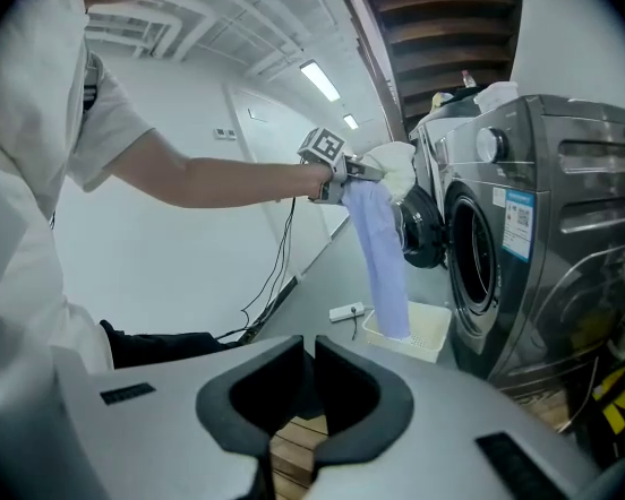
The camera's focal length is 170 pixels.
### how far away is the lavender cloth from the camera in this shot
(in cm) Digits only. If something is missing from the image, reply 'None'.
38.3

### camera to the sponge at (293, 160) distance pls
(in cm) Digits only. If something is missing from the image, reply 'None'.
None

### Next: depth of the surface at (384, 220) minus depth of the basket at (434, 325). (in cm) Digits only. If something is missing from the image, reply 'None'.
-33.1

